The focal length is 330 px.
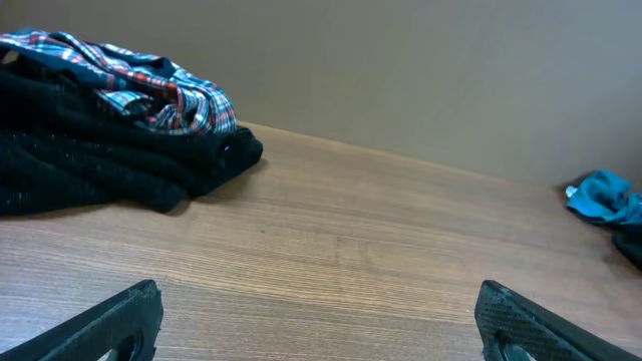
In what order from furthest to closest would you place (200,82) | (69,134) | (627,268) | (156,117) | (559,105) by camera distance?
1. (559,105)
2. (627,268)
3. (200,82)
4. (156,117)
5. (69,134)

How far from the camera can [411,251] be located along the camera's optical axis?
0.405 meters

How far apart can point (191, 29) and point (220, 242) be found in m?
0.375

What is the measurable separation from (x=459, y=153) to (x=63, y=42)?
656 millimetres

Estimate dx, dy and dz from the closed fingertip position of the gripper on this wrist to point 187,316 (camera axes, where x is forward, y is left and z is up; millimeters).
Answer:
(165, 107, -75)

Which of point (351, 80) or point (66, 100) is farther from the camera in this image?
point (351, 80)

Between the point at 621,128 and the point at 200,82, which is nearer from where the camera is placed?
the point at 200,82

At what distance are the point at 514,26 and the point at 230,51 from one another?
478mm

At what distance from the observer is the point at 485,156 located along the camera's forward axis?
670 mm

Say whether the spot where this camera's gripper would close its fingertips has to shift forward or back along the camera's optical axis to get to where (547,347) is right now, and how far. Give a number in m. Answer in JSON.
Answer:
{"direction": "back", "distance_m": 0.029}

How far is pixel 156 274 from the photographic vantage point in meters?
0.286

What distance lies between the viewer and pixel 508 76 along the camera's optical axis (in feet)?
1.916

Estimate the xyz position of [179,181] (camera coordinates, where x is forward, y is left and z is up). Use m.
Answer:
(0.361, 0.159, 0.000)

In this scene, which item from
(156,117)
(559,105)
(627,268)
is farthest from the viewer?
(559,105)

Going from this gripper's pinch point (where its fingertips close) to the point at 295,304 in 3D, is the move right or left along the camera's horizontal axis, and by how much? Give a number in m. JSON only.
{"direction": "left", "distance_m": 0.023}

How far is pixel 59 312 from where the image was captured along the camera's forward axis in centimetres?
23.8

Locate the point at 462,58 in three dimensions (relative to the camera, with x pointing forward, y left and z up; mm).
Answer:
(564, -247, 214)

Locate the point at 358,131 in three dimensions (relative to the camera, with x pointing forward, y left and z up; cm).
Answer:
(62.9, -7.1, 9.6)

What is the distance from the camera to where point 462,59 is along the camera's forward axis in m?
0.565

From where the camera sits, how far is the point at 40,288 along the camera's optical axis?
0.249 m

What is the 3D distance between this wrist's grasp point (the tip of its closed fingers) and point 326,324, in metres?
0.214

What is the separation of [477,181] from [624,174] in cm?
35.9

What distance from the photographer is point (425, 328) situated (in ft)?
1.021

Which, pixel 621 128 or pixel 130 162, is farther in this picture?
pixel 621 128

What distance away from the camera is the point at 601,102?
2.029 feet

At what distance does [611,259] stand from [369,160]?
42.2cm

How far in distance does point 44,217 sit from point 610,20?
2.759ft
